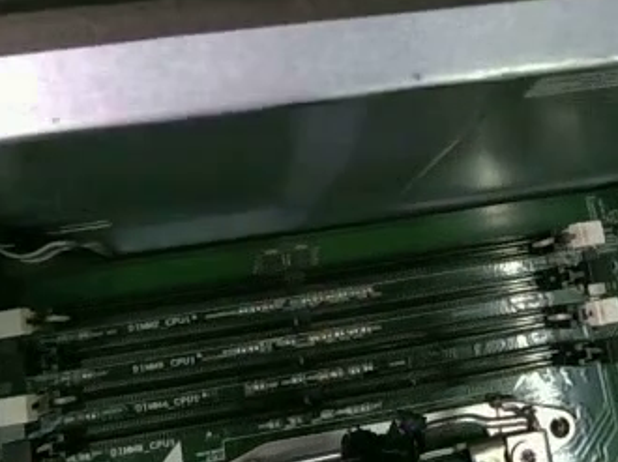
Query: Please tell me whether the surface at column 373, row 389 or the surface at column 583, row 143 is farther from the camera. Return JSON.
Result: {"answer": "surface at column 373, row 389"}
Query: The surface at column 403, row 253 to the surface at column 373, row 389, how far in metres? Roughly is fine. Return JSON.
Result: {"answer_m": 0.04}
Query: Quick one: depth of the surface at column 122, row 251 in metres? Roughly is fine. Return JSON.
Result: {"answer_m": 0.20}
Query: what is distance of the surface at column 358, row 216 to the camera
(Unit: metres) Roughly is fine. Return JSON.
Result: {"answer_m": 0.20}
Query: What depth does the camera see the surface at column 403, row 253 at in metres? Roughly is fine. Return JSON.
Result: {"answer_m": 0.21}
Query: Determine the distance from the surface at column 145, row 105 to the surface at column 600, row 322. (Unit: metres) Roughly is fine. Return JSON.
Result: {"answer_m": 0.17}
Query: Find the difference in distance from the camera, the surface at column 600, row 322 versus the surface at column 145, row 105. (Unit: metres) Roughly is fine. Return JSON.
Result: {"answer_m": 0.14}
Query: I'm wondering how far the surface at column 122, row 251 is from the surface at column 358, row 216. (Unit: metres) Roughly is fine. Return JSON.
Result: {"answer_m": 0.06}
